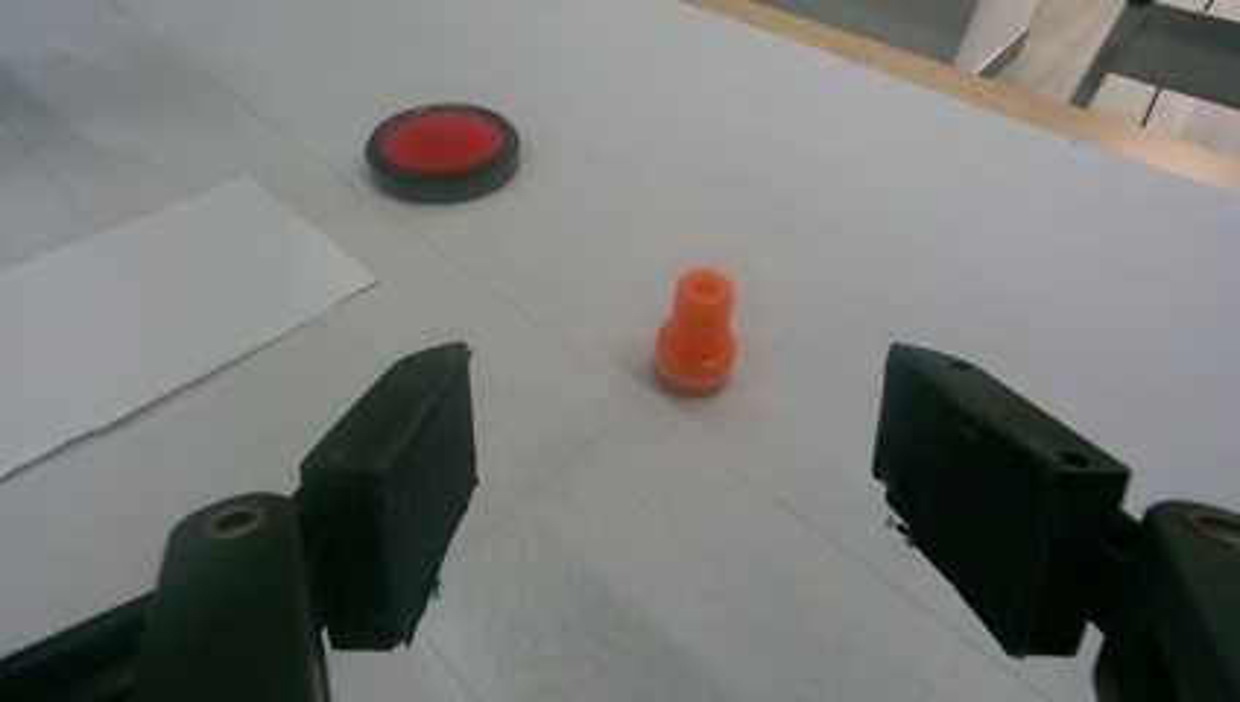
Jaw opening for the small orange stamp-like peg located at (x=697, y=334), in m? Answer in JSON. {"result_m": 0.025}
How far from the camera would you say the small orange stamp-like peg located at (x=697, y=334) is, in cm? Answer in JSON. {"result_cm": 19.5}
